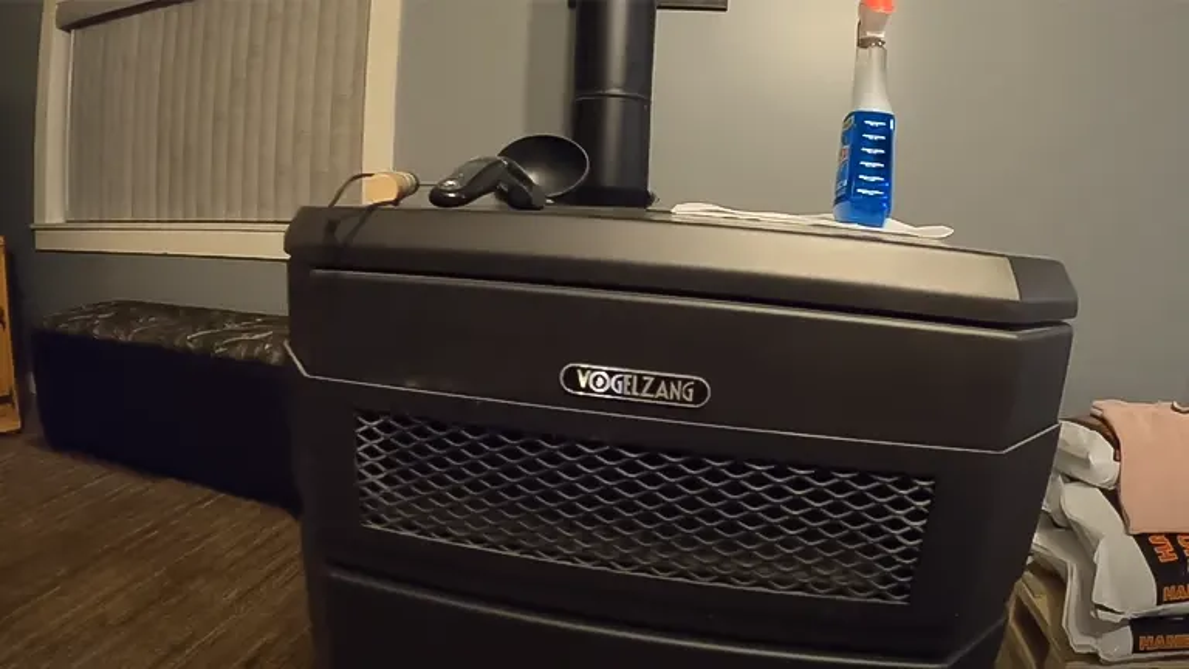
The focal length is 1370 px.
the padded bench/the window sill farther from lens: the window sill
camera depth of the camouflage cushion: 3.96m
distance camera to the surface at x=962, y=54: 3.50m
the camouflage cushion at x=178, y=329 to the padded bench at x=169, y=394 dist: 0.19m
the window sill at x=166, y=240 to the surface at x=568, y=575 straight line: 2.82m
